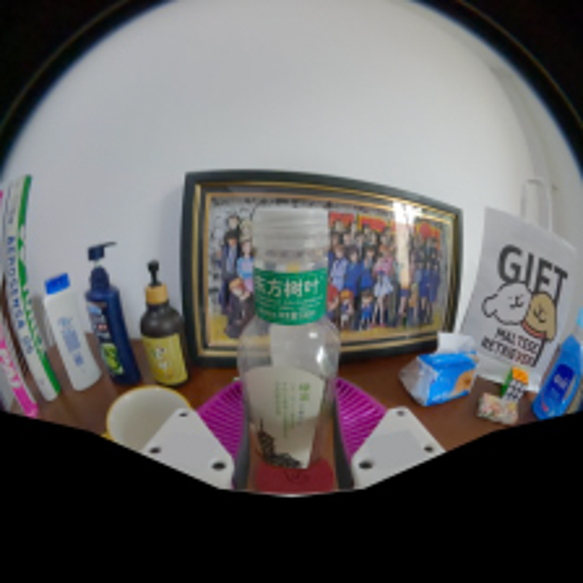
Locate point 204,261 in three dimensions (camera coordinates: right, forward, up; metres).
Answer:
(-0.146, 0.355, 0.047)

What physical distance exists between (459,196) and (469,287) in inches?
11.08

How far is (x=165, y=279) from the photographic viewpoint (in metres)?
0.41

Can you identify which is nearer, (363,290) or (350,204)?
(350,204)

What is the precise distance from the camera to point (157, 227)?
0.38 m

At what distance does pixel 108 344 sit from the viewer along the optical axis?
253 mm

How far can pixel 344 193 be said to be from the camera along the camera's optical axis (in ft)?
1.22

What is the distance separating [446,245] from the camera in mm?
434

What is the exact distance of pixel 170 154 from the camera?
34.2cm

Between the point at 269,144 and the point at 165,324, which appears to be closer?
the point at 165,324

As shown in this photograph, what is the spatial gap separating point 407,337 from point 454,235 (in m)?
0.27

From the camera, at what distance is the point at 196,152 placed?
1.157 ft

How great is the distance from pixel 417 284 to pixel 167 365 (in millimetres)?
491

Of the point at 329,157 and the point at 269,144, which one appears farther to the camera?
the point at 329,157

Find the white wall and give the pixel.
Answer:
(287, 92)

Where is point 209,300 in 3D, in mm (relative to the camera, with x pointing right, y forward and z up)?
(-141, 367, -18)

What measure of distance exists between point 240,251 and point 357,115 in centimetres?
39.8

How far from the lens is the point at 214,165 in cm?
36.7
